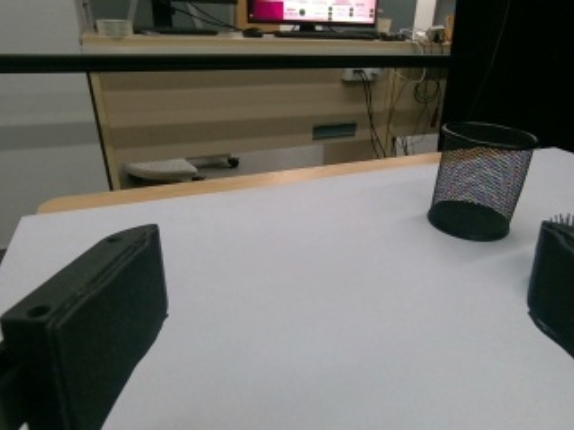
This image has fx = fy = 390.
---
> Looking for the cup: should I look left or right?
Right
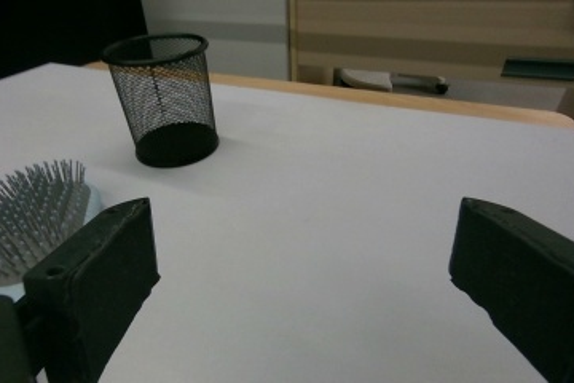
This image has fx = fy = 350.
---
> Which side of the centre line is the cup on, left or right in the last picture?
Left
